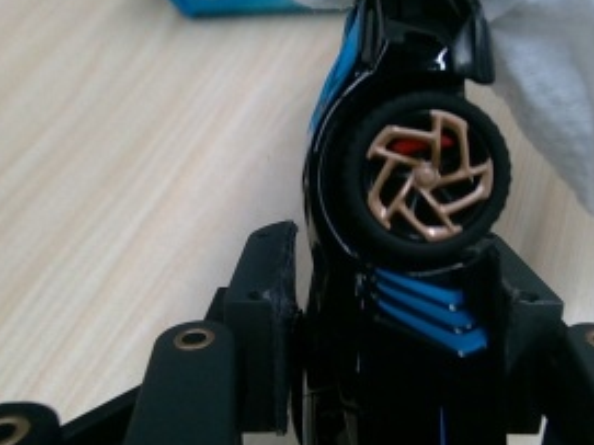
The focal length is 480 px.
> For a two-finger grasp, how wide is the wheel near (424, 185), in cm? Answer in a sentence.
The width of the wheel near (424, 185) is 2.6 cm.
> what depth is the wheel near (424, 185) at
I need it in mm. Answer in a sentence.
Along the camera's viewing axis, the wheel near (424, 185) is 72 mm out.
